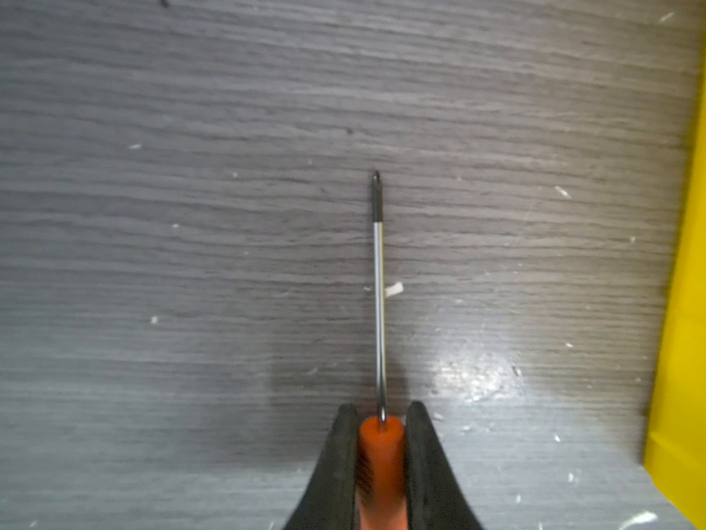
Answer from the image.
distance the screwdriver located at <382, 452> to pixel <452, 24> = 10.8 cm.
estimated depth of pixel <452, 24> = 8.0 cm.
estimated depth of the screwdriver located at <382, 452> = 7.4 cm.
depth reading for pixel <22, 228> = 8.6 cm.
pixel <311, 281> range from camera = 9.0 cm.
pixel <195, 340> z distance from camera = 9.2 cm.
